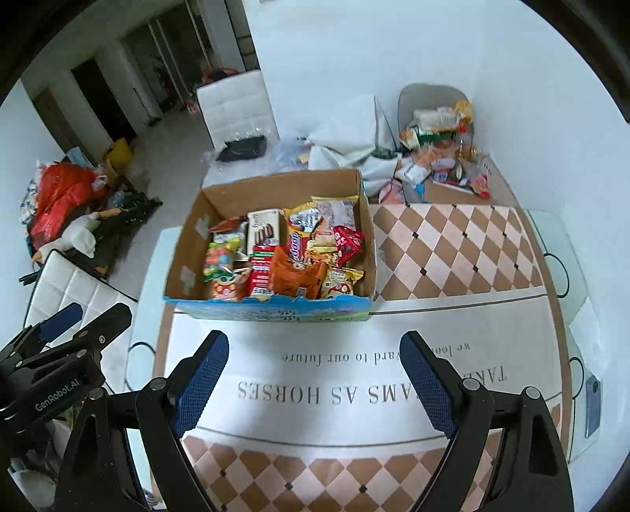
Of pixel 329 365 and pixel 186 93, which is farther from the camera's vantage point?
pixel 186 93

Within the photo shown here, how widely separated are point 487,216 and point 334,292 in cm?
40.2

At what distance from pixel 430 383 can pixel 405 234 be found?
1.338 ft

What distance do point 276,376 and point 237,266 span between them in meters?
0.208

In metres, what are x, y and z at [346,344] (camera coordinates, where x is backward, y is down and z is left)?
(-0.367, 0.122, -0.054)

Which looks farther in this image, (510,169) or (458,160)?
(458,160)

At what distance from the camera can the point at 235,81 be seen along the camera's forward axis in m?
0.891

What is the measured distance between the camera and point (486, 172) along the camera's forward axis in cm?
78.5

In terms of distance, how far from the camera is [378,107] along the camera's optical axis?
0.850m

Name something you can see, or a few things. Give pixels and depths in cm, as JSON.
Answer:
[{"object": "cardboard box", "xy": [189, 251], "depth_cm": 41.3}, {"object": "tablecloth", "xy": [453, 251], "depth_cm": 41.5}]

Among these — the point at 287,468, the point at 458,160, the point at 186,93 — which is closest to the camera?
the point at 287,468

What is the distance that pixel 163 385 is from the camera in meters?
0.068

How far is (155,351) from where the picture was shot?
401 mm

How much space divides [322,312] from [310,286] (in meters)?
0.048

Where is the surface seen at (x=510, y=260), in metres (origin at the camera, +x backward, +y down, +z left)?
(-0.384, -0.015, -0.413)

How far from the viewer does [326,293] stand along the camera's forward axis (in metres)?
0.374

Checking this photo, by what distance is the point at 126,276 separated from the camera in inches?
54.00

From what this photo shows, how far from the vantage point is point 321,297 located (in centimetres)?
37.8
